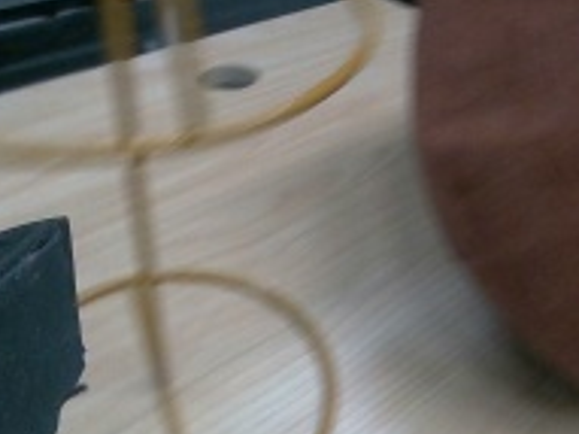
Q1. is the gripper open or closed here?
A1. Can't tell, no clear fingers in view

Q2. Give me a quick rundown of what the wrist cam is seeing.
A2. A pale wood-grain surface fills most of the view, with thin yellowish-tan curved and straight strands, like wire or cord, crossing the left and middle. A large rounded reddish-brown item that looks like fabric is on the right, and a dark item pokes in at the lower left. There's also a small round grey spot or hole near the top and something dark along the top-left edge.

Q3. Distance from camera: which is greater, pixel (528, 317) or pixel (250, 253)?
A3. pixel (250, 253)

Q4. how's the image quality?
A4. Blurry and low-res

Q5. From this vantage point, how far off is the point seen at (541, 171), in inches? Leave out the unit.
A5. 9.9

